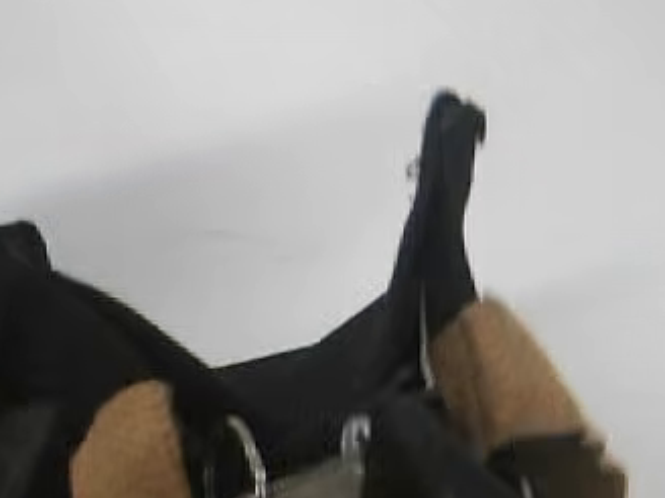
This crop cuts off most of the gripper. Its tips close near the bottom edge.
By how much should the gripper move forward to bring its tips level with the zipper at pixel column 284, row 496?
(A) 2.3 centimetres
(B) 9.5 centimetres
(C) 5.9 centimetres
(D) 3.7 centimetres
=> A
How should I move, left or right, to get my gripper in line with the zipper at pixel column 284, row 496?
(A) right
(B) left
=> A
